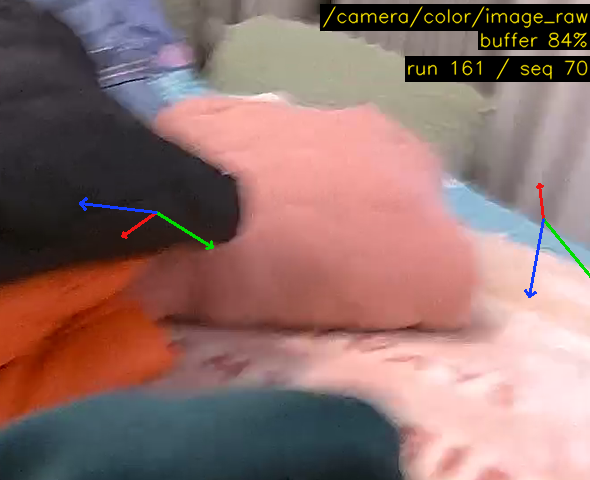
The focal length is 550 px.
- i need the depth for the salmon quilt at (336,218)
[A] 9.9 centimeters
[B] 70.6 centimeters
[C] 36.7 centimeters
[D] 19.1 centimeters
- C
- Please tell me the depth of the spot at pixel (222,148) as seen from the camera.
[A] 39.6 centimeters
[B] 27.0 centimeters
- A
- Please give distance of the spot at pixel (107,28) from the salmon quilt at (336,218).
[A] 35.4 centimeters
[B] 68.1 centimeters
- B
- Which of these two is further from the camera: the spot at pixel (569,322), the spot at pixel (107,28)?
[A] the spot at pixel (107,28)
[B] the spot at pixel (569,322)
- A
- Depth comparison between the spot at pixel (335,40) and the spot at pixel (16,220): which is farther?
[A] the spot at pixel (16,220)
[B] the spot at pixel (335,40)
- B
